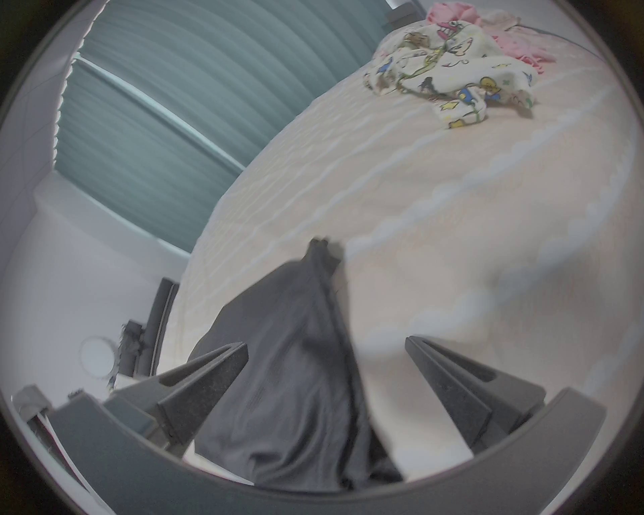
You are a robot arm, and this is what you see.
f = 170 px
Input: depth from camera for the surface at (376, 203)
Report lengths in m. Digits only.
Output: 0.15
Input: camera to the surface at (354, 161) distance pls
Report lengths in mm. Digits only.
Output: 207
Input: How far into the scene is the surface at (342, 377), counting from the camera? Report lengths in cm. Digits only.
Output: 10
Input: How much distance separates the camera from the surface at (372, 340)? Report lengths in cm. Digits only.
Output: 10
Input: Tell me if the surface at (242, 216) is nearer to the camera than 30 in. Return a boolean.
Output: true
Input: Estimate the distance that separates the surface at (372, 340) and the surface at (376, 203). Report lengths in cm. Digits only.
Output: 11
